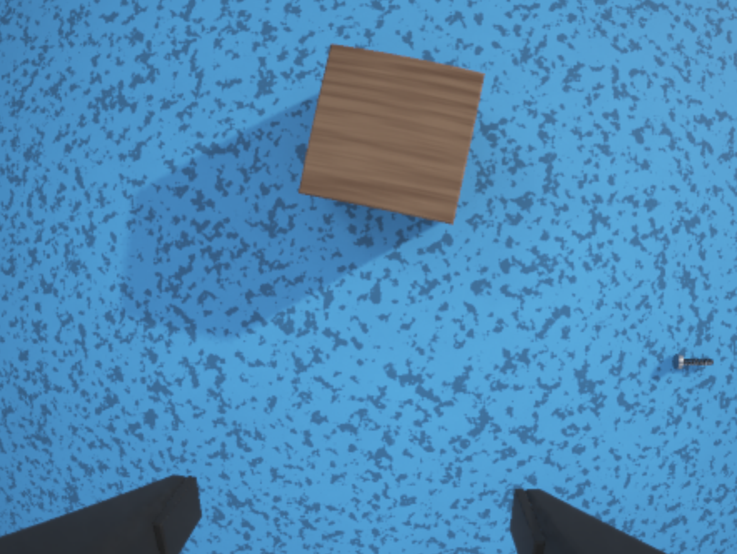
- Relative move from jaws to the bolt? Use a full sentence.
- Along the gripper's own axes, the bolt is offset from the fingertips by 5.2 inches to the right, 0.3 inches up and 3.7 inches forward.
- In the wrist camera image, what side-to-side and up-down translation aligns the tool tip with the block? Use a full sentence.
- The planar move that aligns the end effector with the block is 0.3 inches to the right and 3.6 inches up.
- The gripper tips — how far from the spot at pixel 591,42? Use a full sentence.
- The spot at pixel 591,42 lies roughly 7.6 inches from the fingertips.
- How far is the spot at pixel 519,189 from the end effector fingertips? Use a full sentence.
- From the fingertips, the distance to the spot at pixel 519,189 comes to 5.5 inches.
- How far past the fingertips, in the pointing direction, is the block? Use a full sentence.
- Along the gripper's pointing direction, the block lies ahead of the fingertips by 2.1 inches.
